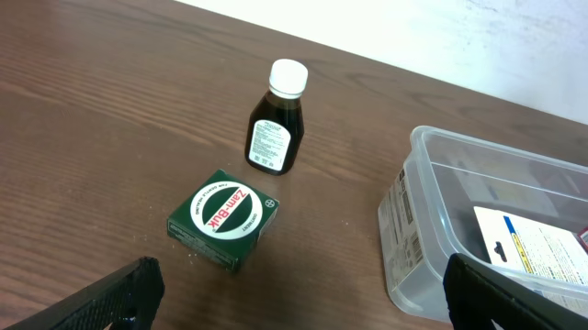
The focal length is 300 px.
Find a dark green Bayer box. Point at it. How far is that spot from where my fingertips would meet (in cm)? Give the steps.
Where the fingertips would meet: at (293, 271), depth ≈ 9.5 cm
Dark green Bayer box: at (219, 223), depth ≈ 22.9 cm
Ahead = object depth - fingertip depth = 22.9 - 9.5 = 13.4 cm
Right of the fingertips ≈ -5.9 cm
Down from the fingertips ≈ 1.0 cm
Distance = √(ahead² + right² + down²) = √(13.4² + (-5.9)² + 1.0²) = 14.7 cm
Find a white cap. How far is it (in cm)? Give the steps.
Location: (288, 74)
Edges: (270, 74), (305, 83)
Size in pixels = √((305 - 270)² + (83 - 74)²) = 36 px
Physical size ≈ 2.9 cm
Distance = focal length · physical size / size in pixels = 300 · 2.9 / 36 = 24.2 cm
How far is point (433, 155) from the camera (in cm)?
26.2
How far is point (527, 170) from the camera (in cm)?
26.9
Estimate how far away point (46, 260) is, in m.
0.205
